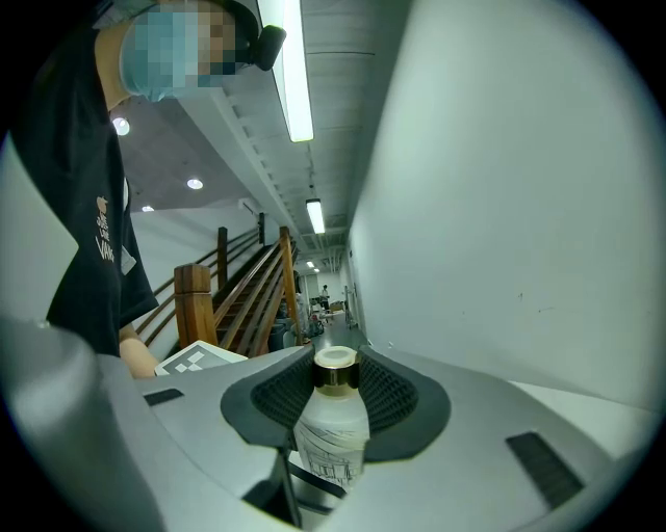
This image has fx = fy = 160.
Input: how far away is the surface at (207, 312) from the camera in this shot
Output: 76 cm.
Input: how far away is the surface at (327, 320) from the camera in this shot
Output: 488 cm.
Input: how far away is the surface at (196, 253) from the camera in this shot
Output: 235 cm.
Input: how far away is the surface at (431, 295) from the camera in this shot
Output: 74 cm.
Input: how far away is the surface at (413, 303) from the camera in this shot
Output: 95 cm.
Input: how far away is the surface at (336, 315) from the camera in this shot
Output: 499 cm.
